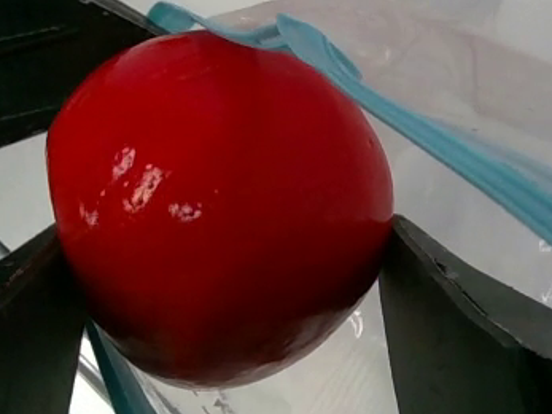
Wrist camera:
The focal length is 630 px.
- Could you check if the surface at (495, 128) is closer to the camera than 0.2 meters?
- no
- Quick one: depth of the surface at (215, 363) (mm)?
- approximately 120 millimeters
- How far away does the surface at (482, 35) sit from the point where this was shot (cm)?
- approximately 34.4 centimeters
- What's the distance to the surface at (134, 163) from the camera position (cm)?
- approximately 10.8 centimeters
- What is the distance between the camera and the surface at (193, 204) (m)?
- approximately 0.107 meters
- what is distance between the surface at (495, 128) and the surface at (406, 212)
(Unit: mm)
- approximately 64 millimeters
